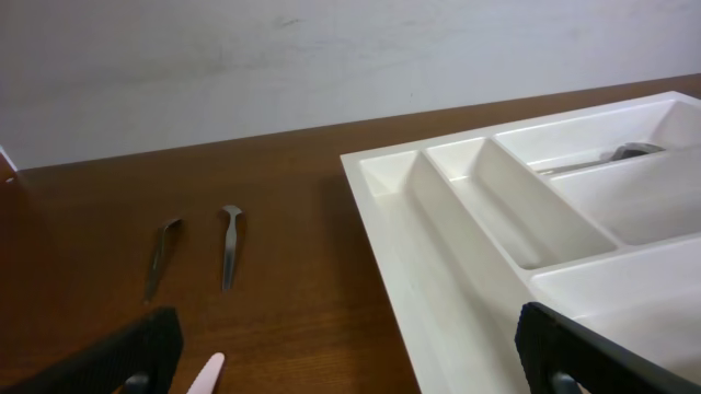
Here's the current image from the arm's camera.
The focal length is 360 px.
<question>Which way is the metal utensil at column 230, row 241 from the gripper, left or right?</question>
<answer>Left.</answer>
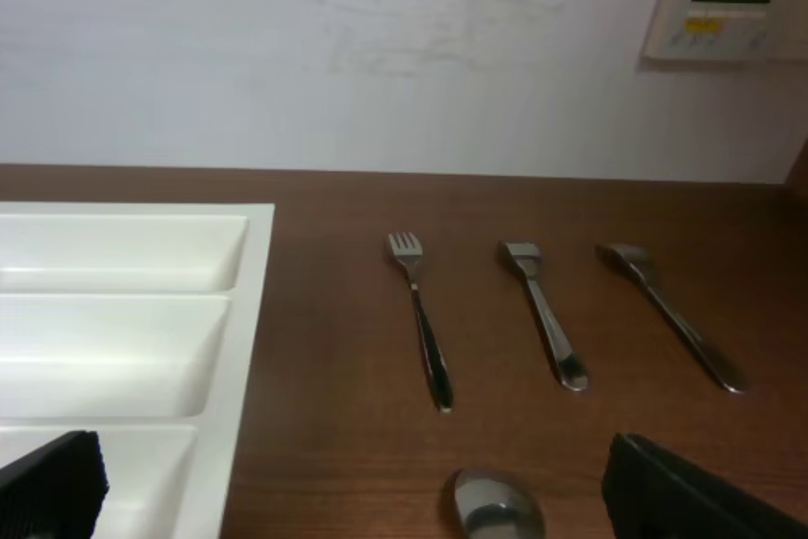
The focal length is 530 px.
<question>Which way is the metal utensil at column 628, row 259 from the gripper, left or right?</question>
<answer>Right.</answer>
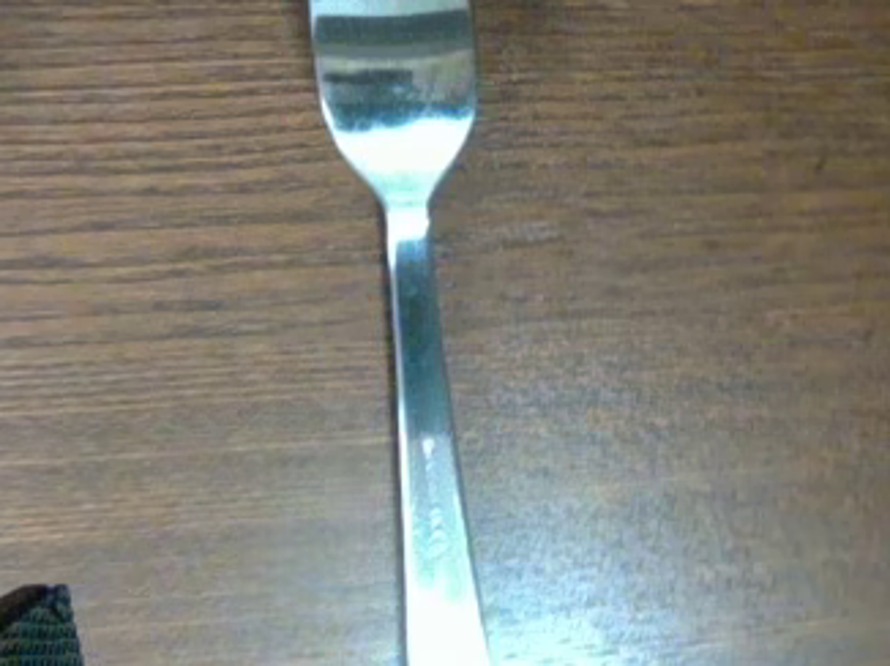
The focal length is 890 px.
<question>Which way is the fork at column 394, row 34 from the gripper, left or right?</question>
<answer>Left.</answer>
